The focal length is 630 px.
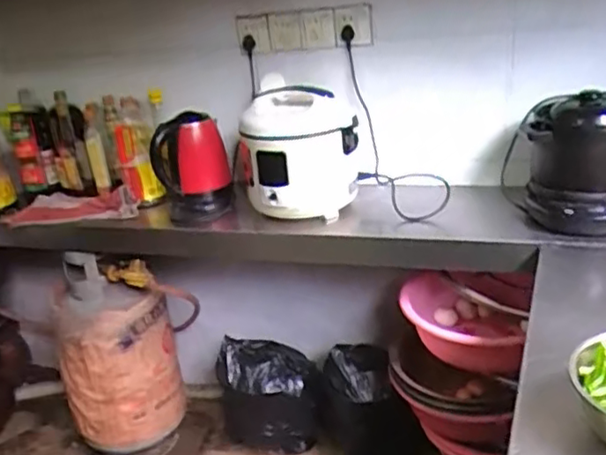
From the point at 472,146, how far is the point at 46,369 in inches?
63.30

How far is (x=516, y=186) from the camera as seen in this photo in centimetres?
142.2

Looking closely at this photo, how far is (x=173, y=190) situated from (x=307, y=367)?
600mm

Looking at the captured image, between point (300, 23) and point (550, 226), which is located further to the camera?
point (300, 23)

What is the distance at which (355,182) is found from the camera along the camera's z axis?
1.444 meters

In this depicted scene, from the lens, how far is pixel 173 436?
1871 mm

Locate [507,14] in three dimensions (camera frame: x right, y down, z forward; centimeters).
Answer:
(45.9, -47.7, 141.1)

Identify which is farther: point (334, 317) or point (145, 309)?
point (334, 317)

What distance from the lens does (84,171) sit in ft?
5.764

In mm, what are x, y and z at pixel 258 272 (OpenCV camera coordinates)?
(-114, 114, 1608)

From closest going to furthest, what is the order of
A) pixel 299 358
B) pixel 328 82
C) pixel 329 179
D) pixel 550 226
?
pixel 550 226, pixel 329 179, pixel 328 82, pixel 299 358

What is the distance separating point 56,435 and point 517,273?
142.7cm

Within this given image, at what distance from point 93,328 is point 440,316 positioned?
88.2cm

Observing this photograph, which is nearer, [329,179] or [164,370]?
[329,179]

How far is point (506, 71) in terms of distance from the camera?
4.728ft

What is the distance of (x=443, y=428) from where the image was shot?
143.1 centimetres

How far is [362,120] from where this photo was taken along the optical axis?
1.445 m

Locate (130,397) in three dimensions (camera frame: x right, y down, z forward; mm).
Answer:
(-460, 453, 1666)

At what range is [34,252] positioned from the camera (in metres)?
1.627

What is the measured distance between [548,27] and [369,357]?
34.87 inches

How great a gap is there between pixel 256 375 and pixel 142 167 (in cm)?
62.5

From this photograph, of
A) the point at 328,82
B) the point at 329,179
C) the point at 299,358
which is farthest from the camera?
the point at 299,358

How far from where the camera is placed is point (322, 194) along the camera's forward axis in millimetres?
1389
